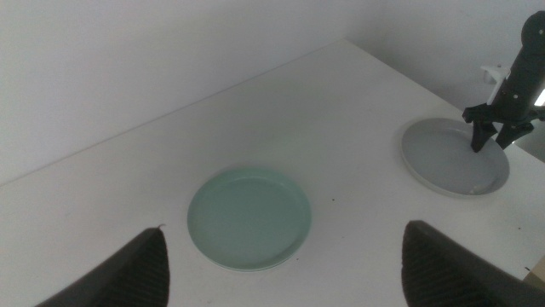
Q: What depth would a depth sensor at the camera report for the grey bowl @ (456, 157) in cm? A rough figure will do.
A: ~69 cm
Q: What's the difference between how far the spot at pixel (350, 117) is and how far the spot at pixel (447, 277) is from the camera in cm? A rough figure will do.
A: ~67 cm
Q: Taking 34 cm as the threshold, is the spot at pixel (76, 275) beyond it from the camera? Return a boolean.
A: True
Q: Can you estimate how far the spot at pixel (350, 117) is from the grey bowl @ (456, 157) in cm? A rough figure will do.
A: ~20 cm
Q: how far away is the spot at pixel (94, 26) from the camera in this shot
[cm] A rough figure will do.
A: ~56 cm
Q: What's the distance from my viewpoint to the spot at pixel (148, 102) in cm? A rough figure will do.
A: ~71 cm
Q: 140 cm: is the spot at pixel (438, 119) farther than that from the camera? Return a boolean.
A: False
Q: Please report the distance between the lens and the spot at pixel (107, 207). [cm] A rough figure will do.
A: ~60 cm
